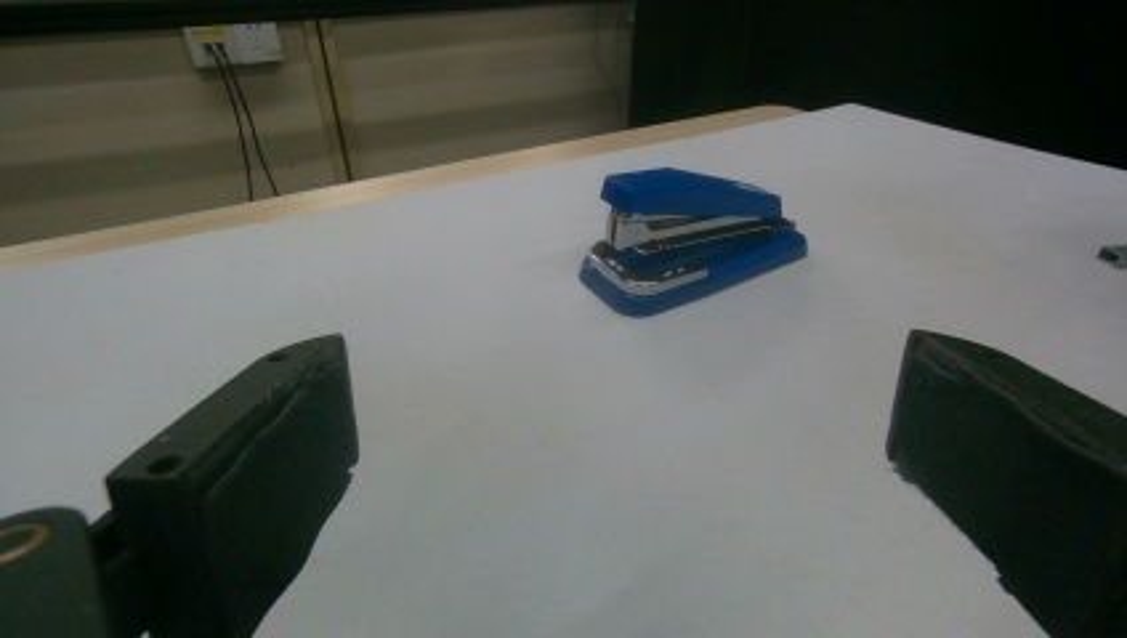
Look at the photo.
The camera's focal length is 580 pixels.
How far does the camera sit from the stapler at 692,237?
Roughly 304 mm.

how wide is the stapler at 692,237, more than 100 mm?
Nope.

What would the stapler at 692,237 measure tip to tip?
Roughly 114 mm.

